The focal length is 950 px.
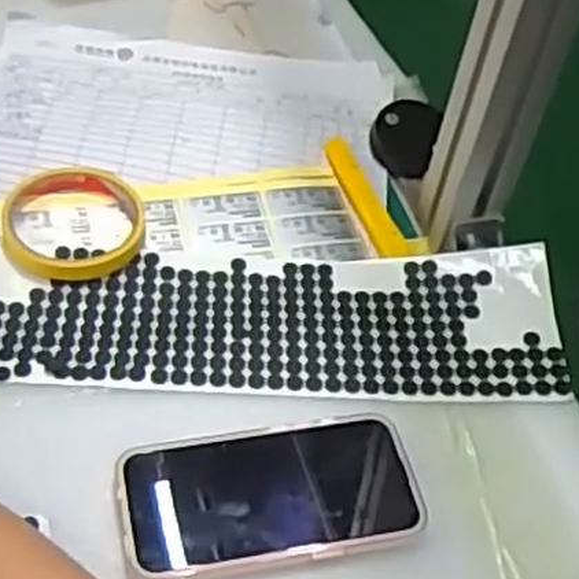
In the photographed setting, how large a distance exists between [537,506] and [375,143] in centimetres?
30.1

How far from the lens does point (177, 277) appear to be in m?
0.58

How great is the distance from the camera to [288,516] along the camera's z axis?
46.9 centimetres

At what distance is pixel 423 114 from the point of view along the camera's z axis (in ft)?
2.26

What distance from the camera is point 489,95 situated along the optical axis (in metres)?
0.57

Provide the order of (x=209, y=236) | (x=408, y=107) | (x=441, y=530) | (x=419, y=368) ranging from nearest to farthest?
(x=441, y=530)
(x=419, y=368)
(x=209, y=236)
(x=408, y=107)

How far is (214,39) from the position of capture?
74.3 centimetres

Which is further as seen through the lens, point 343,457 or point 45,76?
point 45,76

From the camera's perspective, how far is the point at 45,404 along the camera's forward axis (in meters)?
0.51

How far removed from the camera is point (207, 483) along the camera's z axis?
0.47 metres

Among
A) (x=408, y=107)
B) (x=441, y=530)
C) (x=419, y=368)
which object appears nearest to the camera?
(x=441, y=530)

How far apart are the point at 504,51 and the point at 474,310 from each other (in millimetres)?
150

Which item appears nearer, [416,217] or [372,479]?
[372,479]

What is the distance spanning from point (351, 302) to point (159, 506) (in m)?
0.19

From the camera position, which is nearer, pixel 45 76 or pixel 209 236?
pixel 209 236

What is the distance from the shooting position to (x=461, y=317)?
1.905 feet

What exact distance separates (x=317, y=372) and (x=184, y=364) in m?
0.08

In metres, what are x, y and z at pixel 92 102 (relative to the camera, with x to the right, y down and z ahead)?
(-0.141, -0.133, 0.683)

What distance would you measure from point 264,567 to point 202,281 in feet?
0.64

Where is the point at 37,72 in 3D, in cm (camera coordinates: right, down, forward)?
(-18.3, -15.7, 69.4)

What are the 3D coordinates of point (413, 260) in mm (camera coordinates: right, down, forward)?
(78, -18, 604)

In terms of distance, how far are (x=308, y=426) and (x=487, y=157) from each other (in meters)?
0.20

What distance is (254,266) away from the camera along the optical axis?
0.60 m
